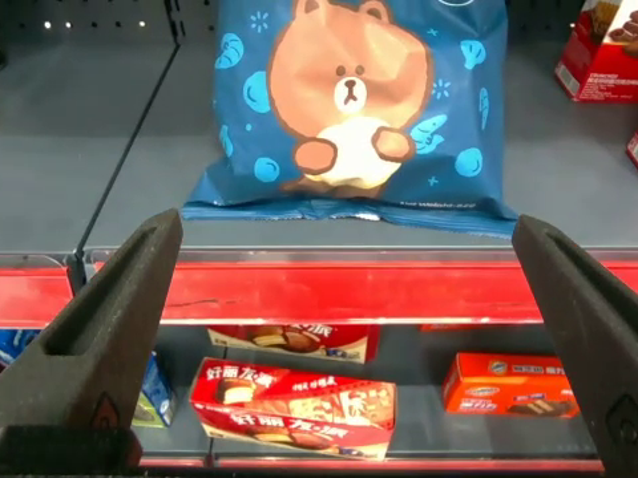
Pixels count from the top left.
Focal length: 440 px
From the camera's point of view, is the point at 206,93 or the point at 496,266 farther away? The point at 206,93.
From the camera's point of view, is the point at 379,125 or the point at 356,321 farther away? The point at 356,321.
From the camera's point of view, is the point at 266,108 or the point at 96,398 farther away? The point at 266,108.
Estimate depth: the point at 55,118. About 330 mm.
The point at 55,118 is how far from the point at 266,108? About 219 mm.
Please determine how far apart the point at 96,398 and the point at 206,93 are. About 309 mm.
Distance from the point at 496,266 to the point at 379,125? About 95 mm.
